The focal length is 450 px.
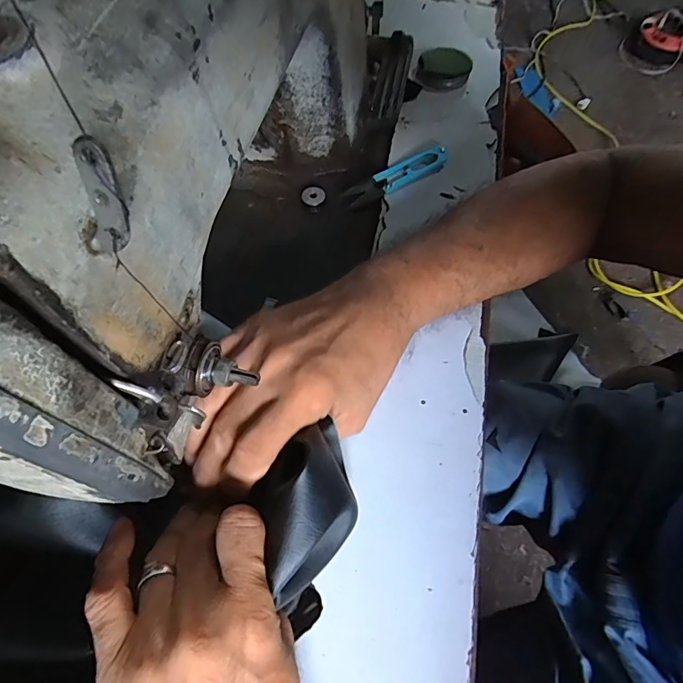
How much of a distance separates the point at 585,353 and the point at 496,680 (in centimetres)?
90.5

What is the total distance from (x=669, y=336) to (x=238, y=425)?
50.23 inches

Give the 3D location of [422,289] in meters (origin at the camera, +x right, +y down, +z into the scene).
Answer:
(0.051, -0.033, 0.280)

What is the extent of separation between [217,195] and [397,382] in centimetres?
18.4

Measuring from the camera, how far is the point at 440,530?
0.886ft

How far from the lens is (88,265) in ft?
0.37

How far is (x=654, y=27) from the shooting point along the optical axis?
1.59 metres

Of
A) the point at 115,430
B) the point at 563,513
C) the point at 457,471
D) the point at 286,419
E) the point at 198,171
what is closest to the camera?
the point at 115,430

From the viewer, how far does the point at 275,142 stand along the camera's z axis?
1.236 feet

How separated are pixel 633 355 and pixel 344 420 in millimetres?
1155

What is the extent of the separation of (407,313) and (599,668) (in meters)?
0.41

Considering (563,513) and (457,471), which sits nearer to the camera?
(457,471)

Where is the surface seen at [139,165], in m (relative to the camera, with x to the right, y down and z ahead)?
(-0.057, -0.049, 0.125)

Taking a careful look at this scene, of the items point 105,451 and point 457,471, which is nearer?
point 105,451

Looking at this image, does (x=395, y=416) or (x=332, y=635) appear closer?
(x=332, y=635)

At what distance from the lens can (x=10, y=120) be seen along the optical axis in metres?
0.10

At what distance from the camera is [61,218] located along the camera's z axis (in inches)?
3.99

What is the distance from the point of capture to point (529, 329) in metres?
1.13

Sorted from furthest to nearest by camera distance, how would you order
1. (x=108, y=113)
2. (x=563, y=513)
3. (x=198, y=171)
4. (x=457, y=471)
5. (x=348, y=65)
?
(x=563, y=513) → (x=348, y=65) → (x=457, y=471) → (x=198, y=171) → (x=108, y=113)

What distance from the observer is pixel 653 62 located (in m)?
1.58

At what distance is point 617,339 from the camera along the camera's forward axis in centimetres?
116.0

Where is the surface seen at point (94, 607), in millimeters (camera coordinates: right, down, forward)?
(-109, 117, 197)

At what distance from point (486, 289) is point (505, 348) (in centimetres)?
85.2
